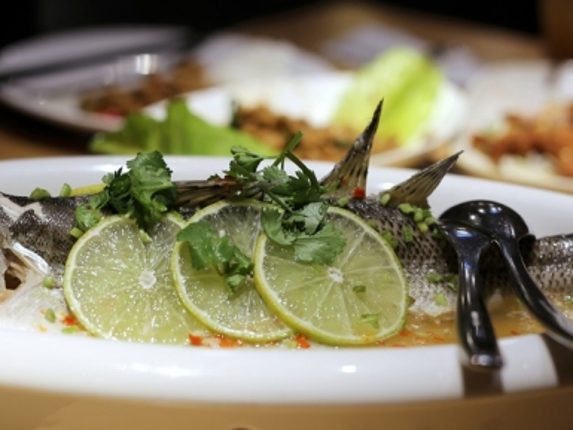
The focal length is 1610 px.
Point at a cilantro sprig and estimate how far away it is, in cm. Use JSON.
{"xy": [290, 203], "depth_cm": 60.0}
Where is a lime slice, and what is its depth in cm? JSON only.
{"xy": [337, 286], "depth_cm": 58.7}
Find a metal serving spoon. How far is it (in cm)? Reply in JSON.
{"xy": [518, 274], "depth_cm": 55.1}
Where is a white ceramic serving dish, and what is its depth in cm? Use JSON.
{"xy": [271, 417], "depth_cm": 50.0}
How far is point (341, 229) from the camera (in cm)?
59.9
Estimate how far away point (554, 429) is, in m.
0.526
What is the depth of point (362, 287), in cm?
58.9
